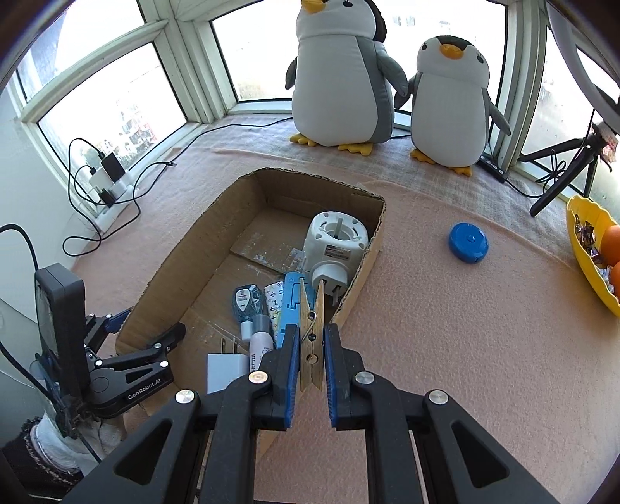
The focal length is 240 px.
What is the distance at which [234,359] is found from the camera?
0.180 meters

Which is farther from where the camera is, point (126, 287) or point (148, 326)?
point (126, 287)

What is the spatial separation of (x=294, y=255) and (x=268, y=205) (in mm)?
92

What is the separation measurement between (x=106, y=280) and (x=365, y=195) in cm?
42.1

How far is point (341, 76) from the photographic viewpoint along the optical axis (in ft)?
0.846

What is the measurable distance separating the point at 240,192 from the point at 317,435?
0.262m

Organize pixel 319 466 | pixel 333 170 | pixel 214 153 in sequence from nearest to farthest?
pixel 319 466 → pixel 333 170 → pixel 214 153

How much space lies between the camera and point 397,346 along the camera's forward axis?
0.637 feet

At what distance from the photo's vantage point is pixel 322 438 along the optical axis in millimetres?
163

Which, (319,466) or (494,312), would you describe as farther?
(494,312)

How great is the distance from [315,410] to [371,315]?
0.325 ft

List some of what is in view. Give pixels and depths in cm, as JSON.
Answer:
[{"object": "cardboard box", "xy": [217, 217], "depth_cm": 24.6}, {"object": "wooden clothespin", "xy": [311, 330], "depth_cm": 11.4}]

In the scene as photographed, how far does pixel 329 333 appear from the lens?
0.352ft

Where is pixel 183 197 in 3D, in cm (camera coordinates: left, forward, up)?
(22.4, 36.3, 12.5)

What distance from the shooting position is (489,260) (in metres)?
0.218

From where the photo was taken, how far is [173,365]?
209mm

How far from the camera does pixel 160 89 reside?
406 mm

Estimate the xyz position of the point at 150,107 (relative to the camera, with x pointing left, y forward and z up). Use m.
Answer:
(0.424, 0.413, 0.425)
